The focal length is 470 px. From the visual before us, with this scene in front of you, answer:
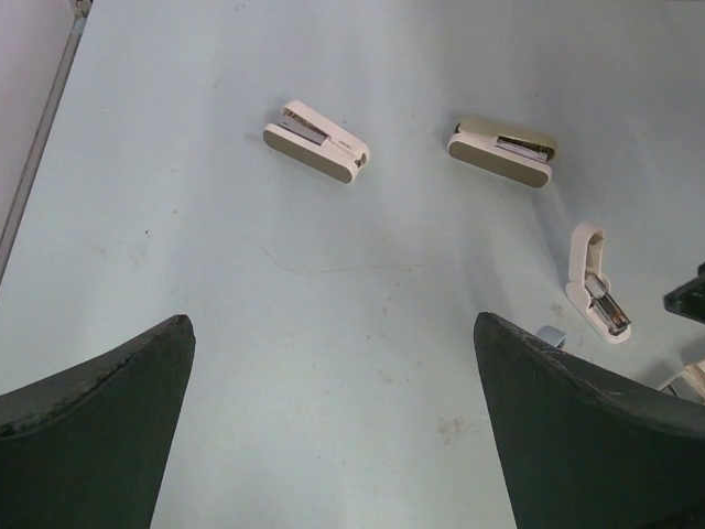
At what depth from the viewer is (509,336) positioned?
0.394 ft

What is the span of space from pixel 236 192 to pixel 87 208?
5.57 inches

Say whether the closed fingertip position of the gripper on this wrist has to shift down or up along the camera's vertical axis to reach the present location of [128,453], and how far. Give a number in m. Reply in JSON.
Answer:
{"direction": "down", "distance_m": 0.023}

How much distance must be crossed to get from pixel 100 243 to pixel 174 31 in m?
0.282

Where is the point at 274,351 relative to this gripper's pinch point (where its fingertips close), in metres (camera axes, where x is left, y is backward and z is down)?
(0.060, -0.250, 0.055)

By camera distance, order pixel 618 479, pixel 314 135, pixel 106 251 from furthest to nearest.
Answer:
pixel 314 135 > pixel 106 251 > pixel 618 479

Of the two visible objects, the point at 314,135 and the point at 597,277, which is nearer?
the point at 597,277

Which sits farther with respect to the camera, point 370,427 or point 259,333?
point 259,333

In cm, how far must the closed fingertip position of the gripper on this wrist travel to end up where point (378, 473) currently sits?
25.9

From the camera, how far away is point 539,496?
0.103 metres

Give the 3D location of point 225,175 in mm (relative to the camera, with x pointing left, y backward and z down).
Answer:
(128, -469, -88)

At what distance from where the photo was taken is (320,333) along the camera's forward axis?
0.408m

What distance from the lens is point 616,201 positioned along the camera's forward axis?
0.485 metres

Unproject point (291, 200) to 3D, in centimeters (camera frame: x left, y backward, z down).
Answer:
(6.0, -46.2, -6.3)

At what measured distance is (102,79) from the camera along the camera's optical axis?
0.512 m

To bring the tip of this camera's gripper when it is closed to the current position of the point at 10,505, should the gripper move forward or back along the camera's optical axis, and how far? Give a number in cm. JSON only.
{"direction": "back", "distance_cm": 8.5}

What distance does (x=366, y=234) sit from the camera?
0.451 meters

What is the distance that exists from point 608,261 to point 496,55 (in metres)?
0.278

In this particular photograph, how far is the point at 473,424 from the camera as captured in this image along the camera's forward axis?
384 millimetres

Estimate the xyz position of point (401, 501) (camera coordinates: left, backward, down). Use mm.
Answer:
(-37, -357, 179)

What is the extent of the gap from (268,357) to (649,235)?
38.6 cm

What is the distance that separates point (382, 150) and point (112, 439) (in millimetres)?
437

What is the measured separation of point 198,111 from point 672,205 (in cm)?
50.2

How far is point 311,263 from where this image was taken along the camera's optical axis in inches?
17.13

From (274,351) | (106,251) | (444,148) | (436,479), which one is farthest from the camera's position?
(444,148)

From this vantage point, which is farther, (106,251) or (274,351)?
(106,251)

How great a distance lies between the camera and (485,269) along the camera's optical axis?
0.443 m
